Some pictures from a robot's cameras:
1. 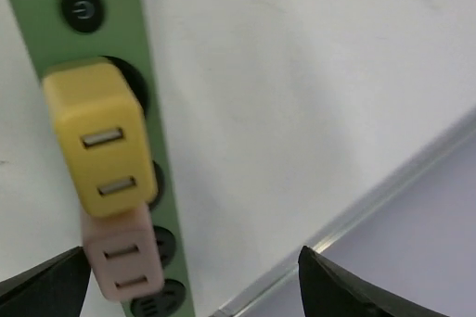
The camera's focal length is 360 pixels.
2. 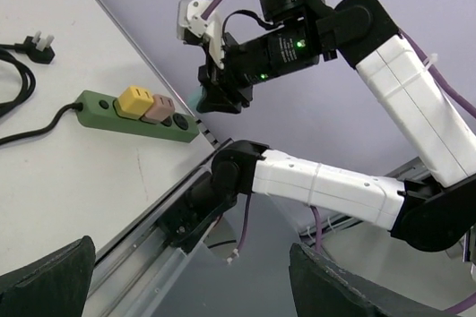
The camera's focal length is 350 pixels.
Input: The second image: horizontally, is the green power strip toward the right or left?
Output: Left.
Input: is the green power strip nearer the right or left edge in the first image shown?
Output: Left.
